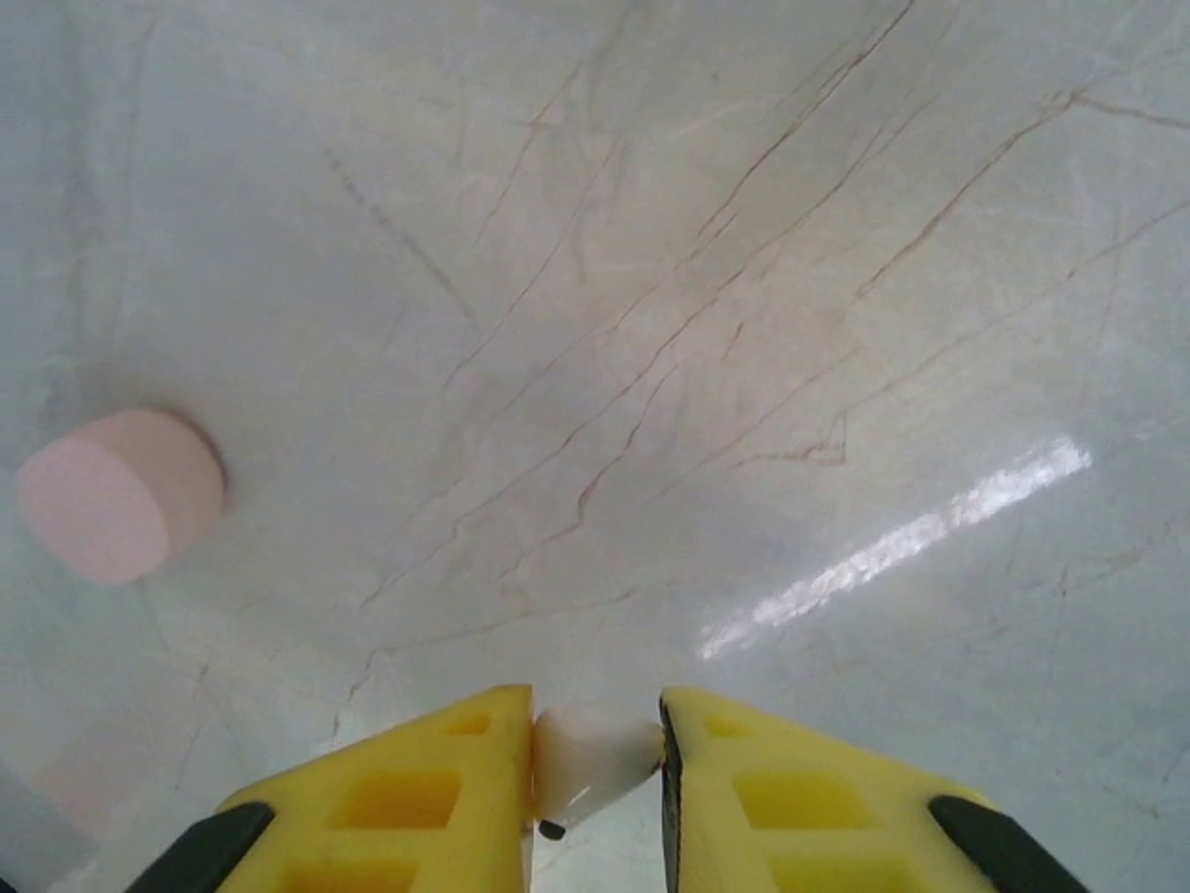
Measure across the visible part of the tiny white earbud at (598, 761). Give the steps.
Real size: about 1.1 cm
Edges: (598, 711), (598, 810)
Apparent size = 810 - 711 = 99 px
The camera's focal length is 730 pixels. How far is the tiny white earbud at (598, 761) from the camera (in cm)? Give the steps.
Distance from the camera = focal length * real size / apparent size = 730 * 1.1 / 99 = 8.1 cm
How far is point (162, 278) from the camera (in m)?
0.175
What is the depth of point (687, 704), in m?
0.083
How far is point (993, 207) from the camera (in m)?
0.109
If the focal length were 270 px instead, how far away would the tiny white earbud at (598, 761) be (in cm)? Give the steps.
Distance from the camera = focal length * real size / apparent size = 270 * 1.1 / 99 = 3.0 cm
